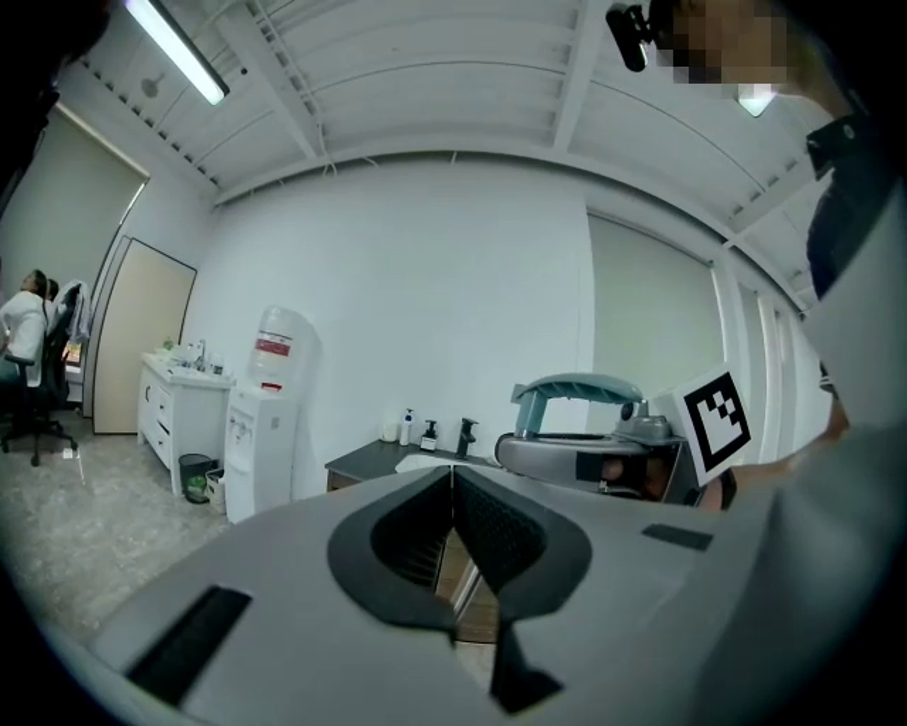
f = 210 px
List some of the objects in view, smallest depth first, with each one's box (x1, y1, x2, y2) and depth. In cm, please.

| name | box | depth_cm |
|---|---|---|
| white sink | [395, 454, 496, 474] | 82.8 |
| black faucet | [455, 418, 478, 459] | 87.8 |
| white bucket | [248, 305, 306, 393] | 95.3 |

